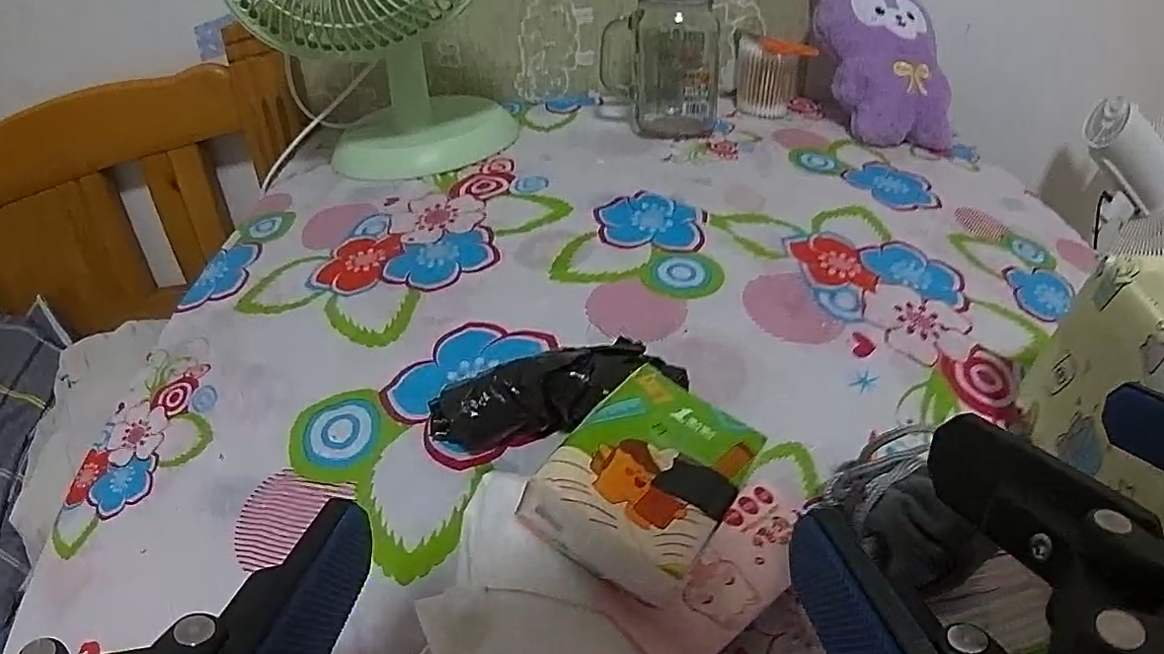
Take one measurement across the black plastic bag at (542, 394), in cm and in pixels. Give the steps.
True size ≈ 10.2 cm
Edges: (424, 432), (660, 358)
Apparent size = √((660 − 424)² + (432 − 358)²) = 247 px
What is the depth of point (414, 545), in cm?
21.2
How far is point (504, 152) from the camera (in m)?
0.496
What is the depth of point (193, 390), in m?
0.277
